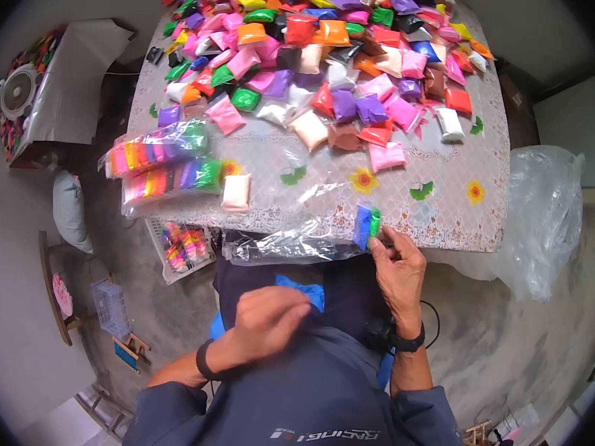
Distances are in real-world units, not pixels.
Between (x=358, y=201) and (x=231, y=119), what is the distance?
0.915ft

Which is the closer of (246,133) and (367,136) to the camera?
(367,136)

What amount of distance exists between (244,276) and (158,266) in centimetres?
100.7

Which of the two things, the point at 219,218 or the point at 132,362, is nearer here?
the point at 219,218

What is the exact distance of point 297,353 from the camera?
1.197 ft

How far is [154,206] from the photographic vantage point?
0.448m

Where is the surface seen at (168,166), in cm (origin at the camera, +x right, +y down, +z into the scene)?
(-26.0, -11.4, 39.9)

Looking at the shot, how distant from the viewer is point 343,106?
0.331 metres

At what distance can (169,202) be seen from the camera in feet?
1.451

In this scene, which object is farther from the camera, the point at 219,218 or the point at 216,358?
the point at 219,218

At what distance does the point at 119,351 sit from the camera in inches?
42.75

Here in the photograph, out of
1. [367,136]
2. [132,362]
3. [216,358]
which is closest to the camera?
[216,358]

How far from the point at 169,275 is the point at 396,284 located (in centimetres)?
105.8

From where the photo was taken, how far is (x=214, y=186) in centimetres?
39.4

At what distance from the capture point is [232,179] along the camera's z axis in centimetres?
39.6

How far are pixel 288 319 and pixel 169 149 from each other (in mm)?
345

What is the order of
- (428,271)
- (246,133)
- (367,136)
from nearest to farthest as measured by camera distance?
(367,136), (246,133), (428,271)

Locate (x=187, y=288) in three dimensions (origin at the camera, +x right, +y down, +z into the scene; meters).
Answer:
(-0.618, 0.369, 1.152)

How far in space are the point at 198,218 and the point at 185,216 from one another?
0.037 meters

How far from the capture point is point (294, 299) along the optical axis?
0.267 meters

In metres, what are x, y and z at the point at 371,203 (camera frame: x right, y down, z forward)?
(0.127, -0.033, 0.380)

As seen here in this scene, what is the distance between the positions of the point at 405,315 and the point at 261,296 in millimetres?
203

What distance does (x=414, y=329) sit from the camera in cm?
28.0
